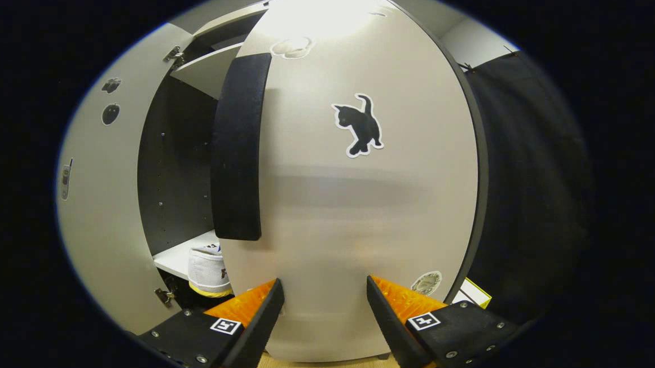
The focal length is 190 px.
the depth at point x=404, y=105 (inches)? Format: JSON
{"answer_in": 5.4}
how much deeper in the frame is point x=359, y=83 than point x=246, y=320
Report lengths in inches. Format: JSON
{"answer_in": 2.6}
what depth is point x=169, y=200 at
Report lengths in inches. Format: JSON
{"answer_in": 11.3}
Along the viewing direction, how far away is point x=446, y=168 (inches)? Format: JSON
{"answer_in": 5.7}
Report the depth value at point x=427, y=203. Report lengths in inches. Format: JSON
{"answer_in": 5.7}
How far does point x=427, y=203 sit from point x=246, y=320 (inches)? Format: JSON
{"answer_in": 6.8}
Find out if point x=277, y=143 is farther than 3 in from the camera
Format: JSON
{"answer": true}
